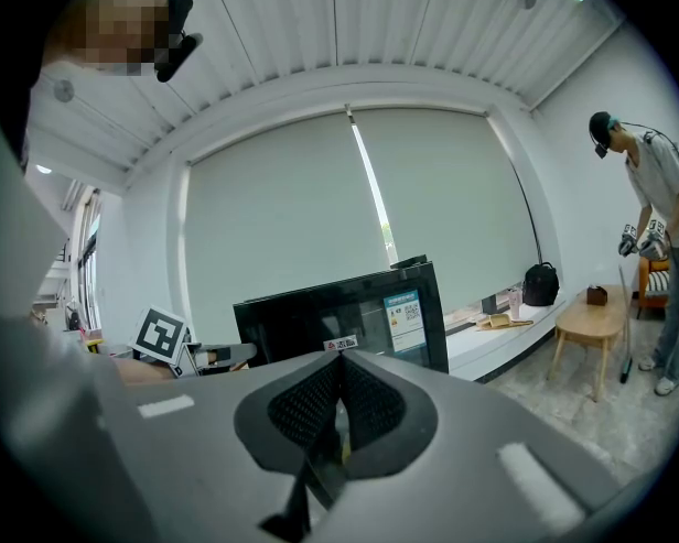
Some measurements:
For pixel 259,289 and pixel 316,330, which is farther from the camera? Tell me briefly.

Pixel 259,289 is farther.

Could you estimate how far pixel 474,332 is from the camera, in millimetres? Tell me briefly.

Approximately 1113 mm.

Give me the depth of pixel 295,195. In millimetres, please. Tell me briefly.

About 1181 mm.

